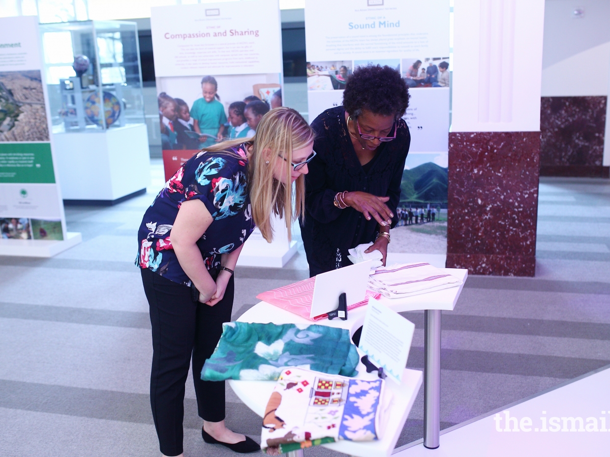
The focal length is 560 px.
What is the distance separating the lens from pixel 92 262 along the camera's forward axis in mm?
4819

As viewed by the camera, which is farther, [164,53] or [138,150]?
[138,150]

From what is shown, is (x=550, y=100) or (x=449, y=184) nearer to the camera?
(x=449, y=184)

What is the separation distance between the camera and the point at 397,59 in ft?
13.4

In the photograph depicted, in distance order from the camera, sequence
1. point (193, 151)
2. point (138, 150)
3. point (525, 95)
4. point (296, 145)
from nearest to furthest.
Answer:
1. point (296, 145)
2. point (525, 95)
3. point (193, 151)
4. point (138, 150)

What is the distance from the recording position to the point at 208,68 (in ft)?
14.3

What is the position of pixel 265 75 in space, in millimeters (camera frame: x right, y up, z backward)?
(-302, 1170, -4305)

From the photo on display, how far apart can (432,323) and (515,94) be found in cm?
244

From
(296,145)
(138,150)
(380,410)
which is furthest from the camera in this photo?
(138,150)

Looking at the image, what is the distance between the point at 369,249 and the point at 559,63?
21.5ft

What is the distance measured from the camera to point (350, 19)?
409 cm

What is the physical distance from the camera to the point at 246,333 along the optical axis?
1603 millimetres

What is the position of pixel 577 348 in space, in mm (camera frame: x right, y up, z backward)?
(1486, -653, -3047)

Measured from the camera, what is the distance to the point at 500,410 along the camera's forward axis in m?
2.46

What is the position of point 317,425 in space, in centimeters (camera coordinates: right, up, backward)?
(3, -43, -121)

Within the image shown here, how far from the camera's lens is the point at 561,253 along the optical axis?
4620 mm

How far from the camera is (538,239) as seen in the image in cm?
499

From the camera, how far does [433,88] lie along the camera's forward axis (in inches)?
161

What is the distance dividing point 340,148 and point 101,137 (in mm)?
4987

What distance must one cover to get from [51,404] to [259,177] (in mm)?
1778

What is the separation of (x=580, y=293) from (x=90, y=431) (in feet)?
10.3

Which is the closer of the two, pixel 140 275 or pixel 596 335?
pixel 596 335

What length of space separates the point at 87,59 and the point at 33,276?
2892 millimetres
